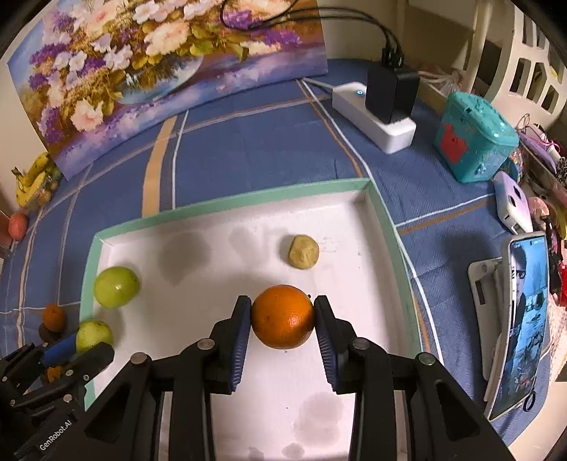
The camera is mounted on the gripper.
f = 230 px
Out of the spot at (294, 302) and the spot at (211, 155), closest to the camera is the spot at (294, 302).
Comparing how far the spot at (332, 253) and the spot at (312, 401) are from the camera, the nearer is the spot at (312, 401).
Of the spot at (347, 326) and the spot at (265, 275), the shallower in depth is the spot at (347, 326).
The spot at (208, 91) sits 0.304 m from the camera.
